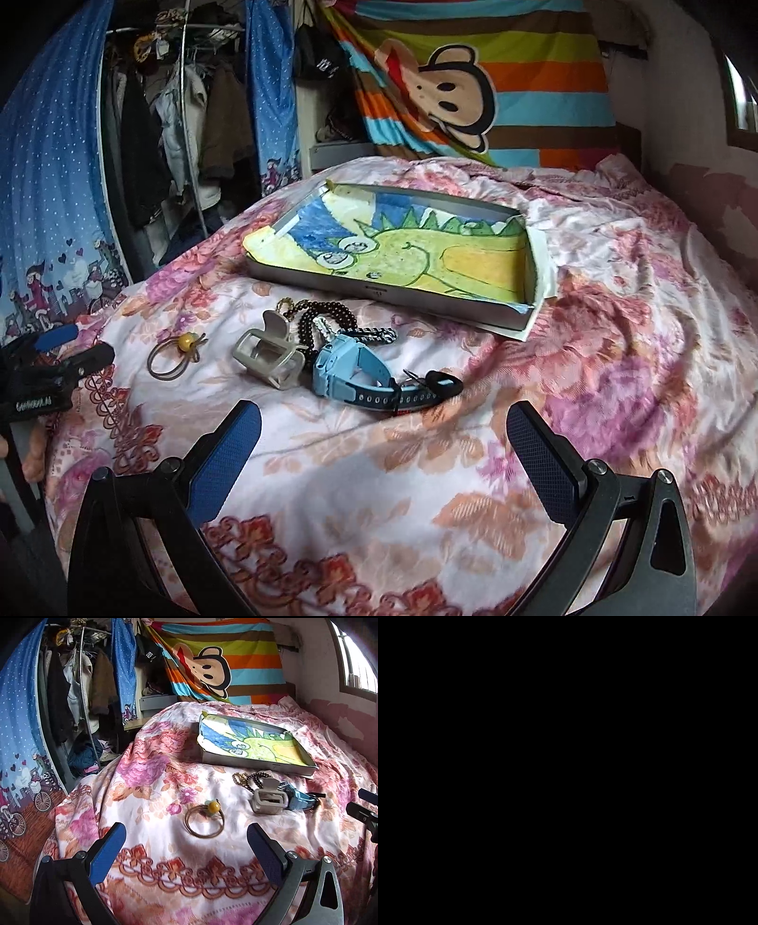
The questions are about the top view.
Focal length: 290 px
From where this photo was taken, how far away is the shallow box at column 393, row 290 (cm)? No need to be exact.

29 cm

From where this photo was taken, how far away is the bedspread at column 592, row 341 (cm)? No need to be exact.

22 cm

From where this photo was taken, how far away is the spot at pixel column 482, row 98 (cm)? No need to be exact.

117 cm

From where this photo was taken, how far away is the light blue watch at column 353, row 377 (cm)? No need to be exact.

22 cm

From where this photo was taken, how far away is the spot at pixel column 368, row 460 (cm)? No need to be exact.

16 cm

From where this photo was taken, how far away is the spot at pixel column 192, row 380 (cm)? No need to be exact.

23 cm

